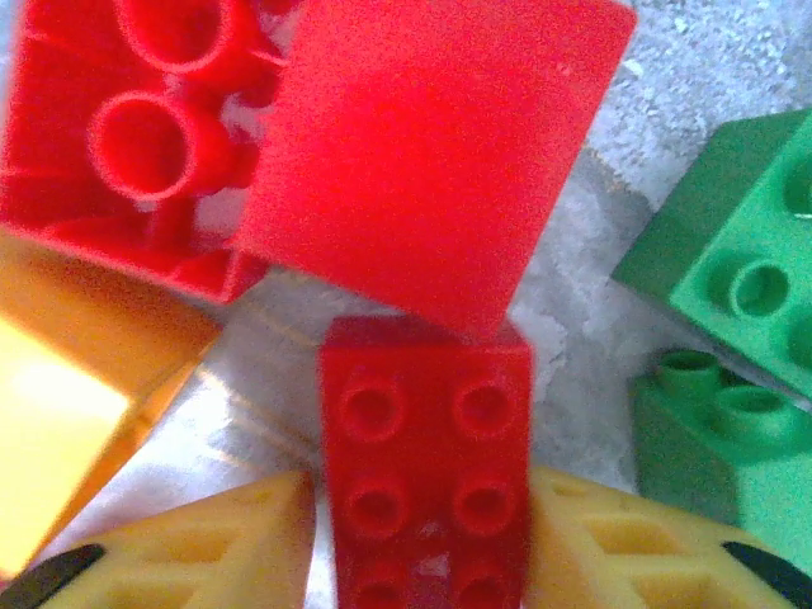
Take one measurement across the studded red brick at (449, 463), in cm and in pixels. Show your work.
Physical size ≈ 3.2 cm
Edges: (325, 463), (527, 463)
Size in pixels = 527 - 325 = 202 px
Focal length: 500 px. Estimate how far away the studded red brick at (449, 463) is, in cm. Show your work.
Distance = focal length * physical size / size in pixels = 500 * 3.2 / 202 = 7.9 cm
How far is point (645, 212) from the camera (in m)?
0.086
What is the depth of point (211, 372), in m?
0.091
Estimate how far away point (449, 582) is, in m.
0.081
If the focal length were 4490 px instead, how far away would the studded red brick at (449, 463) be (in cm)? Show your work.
Distance = focal length * physical size / size in pixels = 4490 * 3.2 / 202 = 71.1 cm
